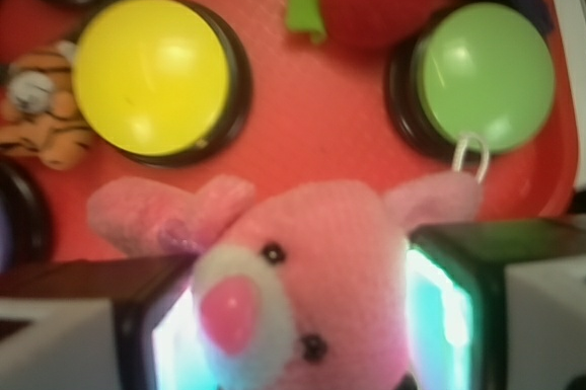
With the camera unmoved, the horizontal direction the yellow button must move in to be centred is right.
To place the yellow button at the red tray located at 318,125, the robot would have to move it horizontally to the right in the image.
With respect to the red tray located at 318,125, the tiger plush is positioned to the left in the frame.
